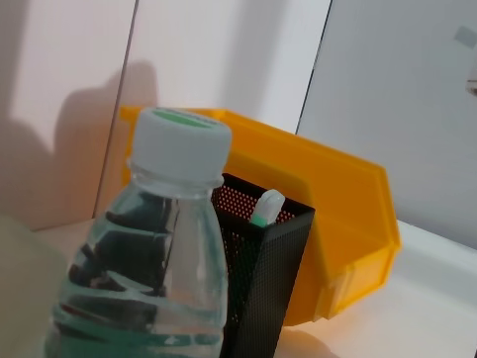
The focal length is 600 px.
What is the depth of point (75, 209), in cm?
53.6
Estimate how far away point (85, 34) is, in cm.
47.4
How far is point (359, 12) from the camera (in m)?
0.850
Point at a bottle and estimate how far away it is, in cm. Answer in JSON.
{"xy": [149, 286], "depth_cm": 19.4}
